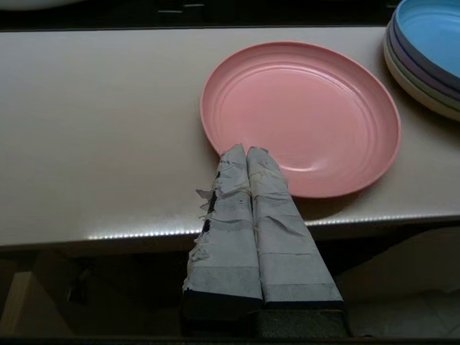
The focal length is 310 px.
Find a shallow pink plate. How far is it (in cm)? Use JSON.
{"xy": [301, 115], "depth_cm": 34.4}
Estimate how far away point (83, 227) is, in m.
0.270
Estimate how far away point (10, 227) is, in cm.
26.7
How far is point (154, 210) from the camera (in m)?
0.282
